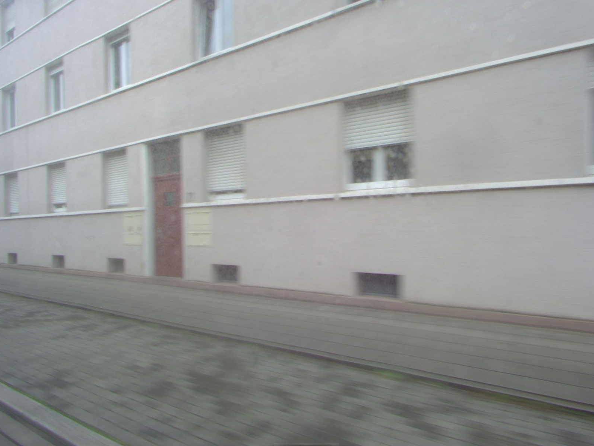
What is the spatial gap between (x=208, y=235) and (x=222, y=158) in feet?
5.28

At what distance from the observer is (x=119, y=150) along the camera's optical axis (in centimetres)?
1011

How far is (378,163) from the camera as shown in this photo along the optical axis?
602 centimetres

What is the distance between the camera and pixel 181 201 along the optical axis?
869 cm

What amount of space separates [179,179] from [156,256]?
6.58 feet

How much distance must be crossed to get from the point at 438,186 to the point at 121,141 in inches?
320

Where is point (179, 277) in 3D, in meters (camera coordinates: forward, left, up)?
(8.74, 2.79, -1.25)

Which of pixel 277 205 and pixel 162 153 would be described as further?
pixel 162 153

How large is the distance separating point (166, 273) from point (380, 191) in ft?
19.0

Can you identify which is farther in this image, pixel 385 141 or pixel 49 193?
pixel 49 193

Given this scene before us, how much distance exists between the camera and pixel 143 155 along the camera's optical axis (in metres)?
9.21

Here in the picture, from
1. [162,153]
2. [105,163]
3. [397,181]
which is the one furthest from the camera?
[105,163]

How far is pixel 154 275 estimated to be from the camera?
9200 millimetres

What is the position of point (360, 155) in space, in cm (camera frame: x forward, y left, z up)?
(661, -116, 118)

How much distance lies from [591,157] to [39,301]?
9.72m

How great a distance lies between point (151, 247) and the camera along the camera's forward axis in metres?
9.26

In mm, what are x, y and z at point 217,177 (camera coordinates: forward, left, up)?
(8042, 1724, 963)

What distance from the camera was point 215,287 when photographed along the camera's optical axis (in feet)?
25.5

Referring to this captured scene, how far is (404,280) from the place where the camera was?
5.52 metres

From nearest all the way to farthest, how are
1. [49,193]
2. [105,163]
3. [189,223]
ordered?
1. [189,223]
2. [105,163]
3. [49,193]

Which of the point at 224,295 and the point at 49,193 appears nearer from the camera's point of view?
the point at 224,295

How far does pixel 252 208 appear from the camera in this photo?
23.9 feet

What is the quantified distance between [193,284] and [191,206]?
1683 mm
